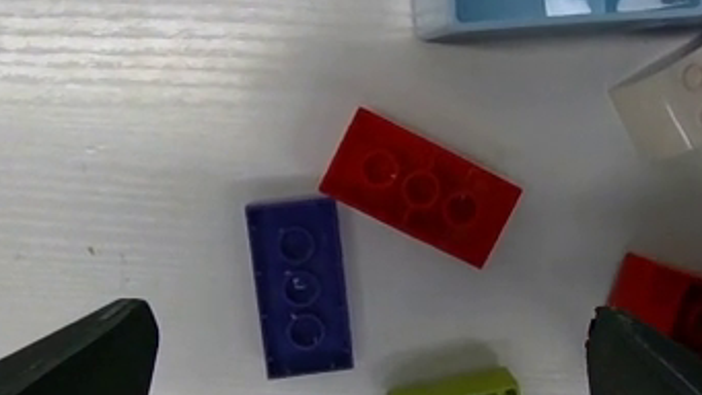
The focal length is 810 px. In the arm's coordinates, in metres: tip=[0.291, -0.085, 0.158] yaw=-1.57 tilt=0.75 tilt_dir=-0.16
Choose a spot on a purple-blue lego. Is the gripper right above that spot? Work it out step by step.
Purple-blue lego: pixel (295, 239)
Spot straight below the gripper: (321, 223)
Offset right in the picture ≈ -0.009 m
Offset up in the picture ≈ -0.006 m
Picture right, in the arm's axes = (cos(yaw), sin(yaw)) = (cos(-1.57), sin(-1.57)) = (0.001, -1.000)
Picture up, in the arm's axes = (-sin(yaw), cos(yaw)) = (1.000, 0.001)
Move = offset right × picture right + offset up × picture up = -0.009 × (0.001, -1.000) + (-0.006) × (1.000, 0.001) = (-0.006, 0.009) m
Goal = tip + move = (0.291, -0.085) + (-0.006, 0.009) = (0.285, -0.076) m
Length of the move = √((-0.006)² + 0.009²) = 0.011 m
Lined up (within 0.02 m)? 0.011 < 0.02, so yes
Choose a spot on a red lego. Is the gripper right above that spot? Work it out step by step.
Red lego: pixel (390, 173)
Spot straight below the gripper: (321, 223)
Offset right in the picture ≈ 0.023 m
Offset up in the picture ≈ 0.018 m
Picture right, in the arm's axes = (cos(yaw), sin(yaw)) = (cos(-1.57), sin(-1.57)) = (0.001, -1.000)
Picture up, in the arm's axes = (-sin(yaw), cos(yaw)) = (1.000, 0.001)
Move = offset right × picture right + offset up × picture up = 0.023 × (0.001, -1.000) + 0.018 × (1.000, 0.001) = (0.018, -0.023) m
Goal = tip + move = (0.291, -0.085) + (0.018, -0.023) = (0.309, -0.108) m
Length of the move = √(0.018² + (-0.023)²) = 0.029 m
Lined up (within 0.02 m)? 0.029 ≥ 0.02, so no
